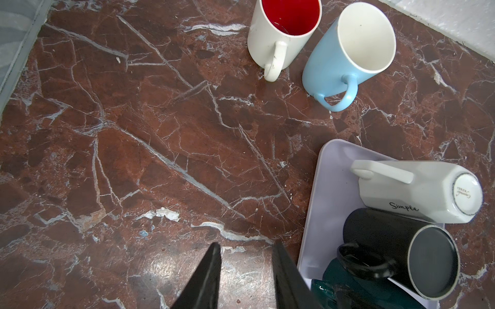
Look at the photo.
Is the claim 'the white mug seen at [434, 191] is not on the right side of the photo' correct? Format: JSON
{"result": "no"}
Should a person facing the camera turn left to look at the white mug? Format: JSON
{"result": "yes"}
